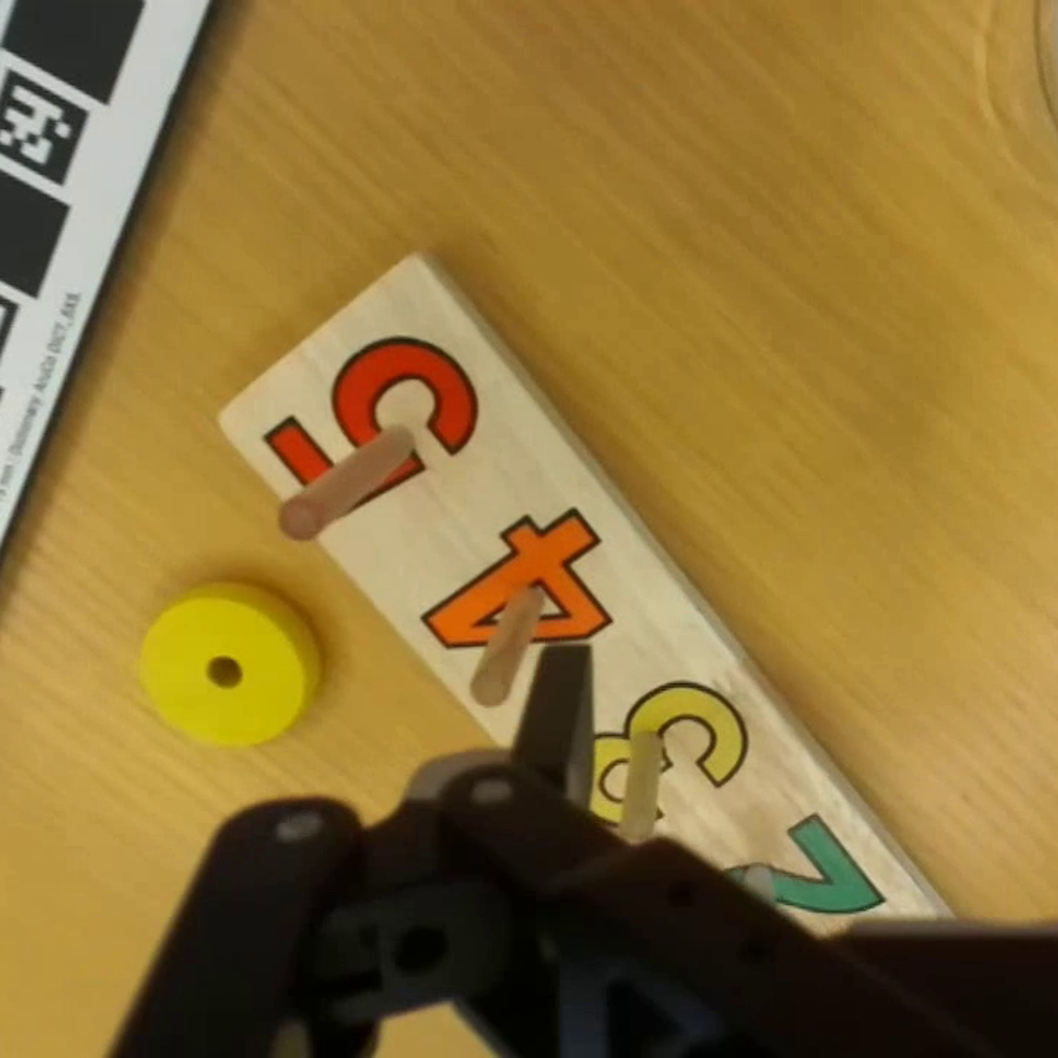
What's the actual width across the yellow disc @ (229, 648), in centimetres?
around 3.6 cm
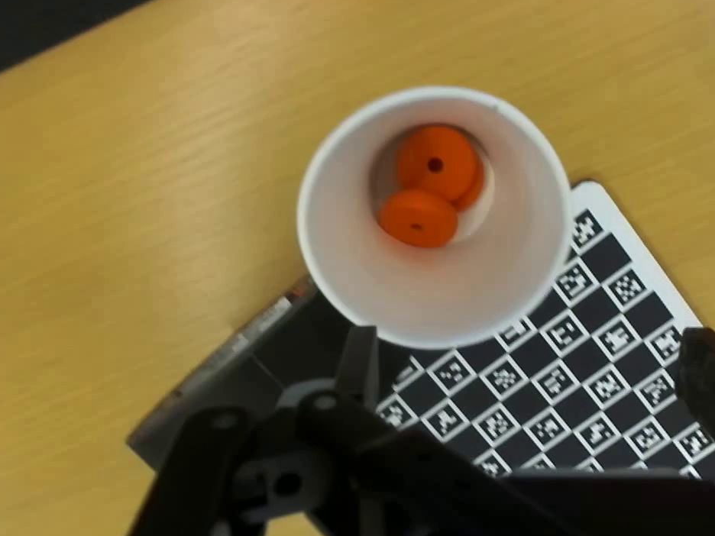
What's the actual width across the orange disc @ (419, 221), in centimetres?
around 3.5 cm
